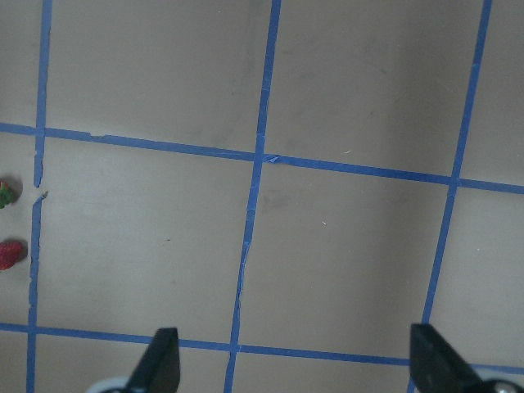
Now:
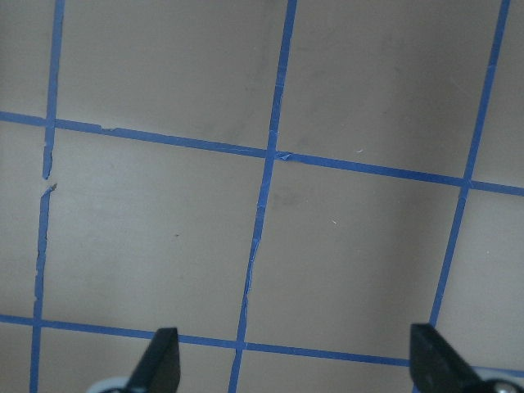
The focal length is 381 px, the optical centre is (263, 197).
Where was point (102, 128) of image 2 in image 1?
[92, 135]
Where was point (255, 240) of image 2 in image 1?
[245, 242]
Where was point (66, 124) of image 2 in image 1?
[56, 132]
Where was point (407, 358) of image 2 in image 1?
[405, 357]
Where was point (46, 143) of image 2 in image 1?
[36, 152]
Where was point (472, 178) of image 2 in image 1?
[460, 176]
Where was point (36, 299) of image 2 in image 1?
[30, 306]
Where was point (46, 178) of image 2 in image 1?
[37, 186]
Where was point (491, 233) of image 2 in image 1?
[481, 231]
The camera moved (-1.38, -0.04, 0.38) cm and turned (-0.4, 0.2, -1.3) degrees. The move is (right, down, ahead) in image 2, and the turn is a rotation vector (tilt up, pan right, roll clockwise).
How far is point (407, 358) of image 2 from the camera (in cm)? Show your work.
Match in image 1: (405, 357)
Lens distortion: small
Corrected for the turn = (405, 357) rotated by (0.4, -0.2, 1.3) degrees = (399, 357)
Shift in x = 399 - 407 = -8 px, too small to triangulate
Estimated depth ≈ 48.9 cm
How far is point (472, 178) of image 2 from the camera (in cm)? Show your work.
Match in image 1: (460, 176)
Lens distortion: small
Corrected for the turn = (460, 176) rotated by (0.4, -0.2, 1.3) degrees = (459, 178)
Shift in x = 459 - 472 = -13 px
Pixels from centre = 459 - 263 = 196 px
Depth = (focal length · move right - pixels from centre · move ahead) / shift = (381 · (-1.38) - 196 · 0.38) / (-13) = (-525.78 - 74.48) / (-13) = -600.26 / (-13) = 46.2 cm
